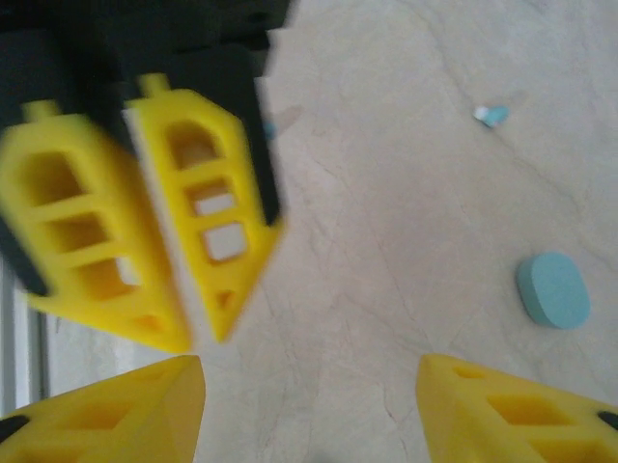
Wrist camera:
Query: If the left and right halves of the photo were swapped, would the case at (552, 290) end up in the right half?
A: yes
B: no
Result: B
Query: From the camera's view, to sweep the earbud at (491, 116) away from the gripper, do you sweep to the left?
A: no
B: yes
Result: A
